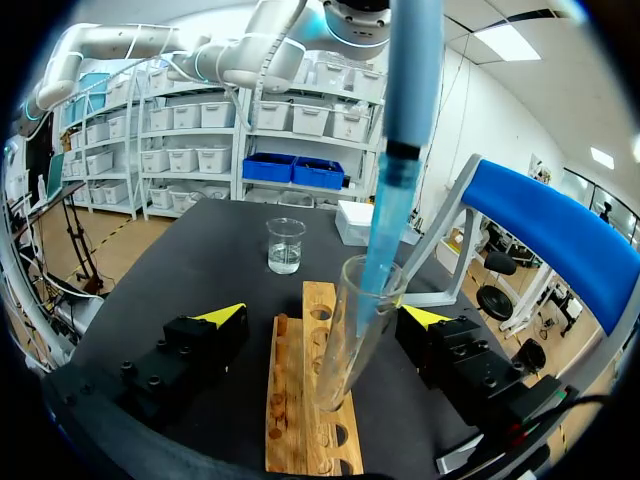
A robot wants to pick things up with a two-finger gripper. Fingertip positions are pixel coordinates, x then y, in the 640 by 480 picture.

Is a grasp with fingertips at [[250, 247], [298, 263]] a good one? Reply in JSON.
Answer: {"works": false, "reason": "slips"}

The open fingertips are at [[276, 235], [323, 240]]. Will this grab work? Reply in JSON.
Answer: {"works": false, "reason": "finger_hits_object"}

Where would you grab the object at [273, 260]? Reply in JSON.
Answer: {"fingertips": [[260, 239], [309, 243]]}

